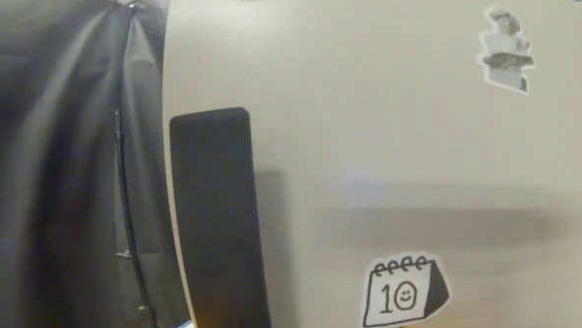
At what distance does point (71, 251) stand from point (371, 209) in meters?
0.88

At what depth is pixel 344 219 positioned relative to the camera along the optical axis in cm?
13.2

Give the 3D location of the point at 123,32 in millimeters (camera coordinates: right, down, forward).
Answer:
(-581, -546, 927)

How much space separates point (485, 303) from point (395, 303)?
0.05 meters

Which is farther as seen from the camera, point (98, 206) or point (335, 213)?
point (98, 206)

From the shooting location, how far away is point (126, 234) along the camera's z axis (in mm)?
851

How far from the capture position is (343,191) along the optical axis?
0.435 feet

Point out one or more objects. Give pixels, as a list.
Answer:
- white cabinet door [423,138]

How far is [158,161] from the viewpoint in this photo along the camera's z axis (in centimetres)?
86.2

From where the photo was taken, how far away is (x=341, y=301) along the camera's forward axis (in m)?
0.13

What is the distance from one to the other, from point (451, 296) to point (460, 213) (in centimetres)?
4.6

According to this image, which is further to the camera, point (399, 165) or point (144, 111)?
point (144, 111)

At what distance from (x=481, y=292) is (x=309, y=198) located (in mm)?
100

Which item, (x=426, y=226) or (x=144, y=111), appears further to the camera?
(x=144, y=111)

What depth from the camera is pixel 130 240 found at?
850 mm

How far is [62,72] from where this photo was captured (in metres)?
0.70

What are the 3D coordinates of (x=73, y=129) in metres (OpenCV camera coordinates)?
(-0.604, -0.137, 0.748)

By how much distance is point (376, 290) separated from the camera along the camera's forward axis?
0.422ft
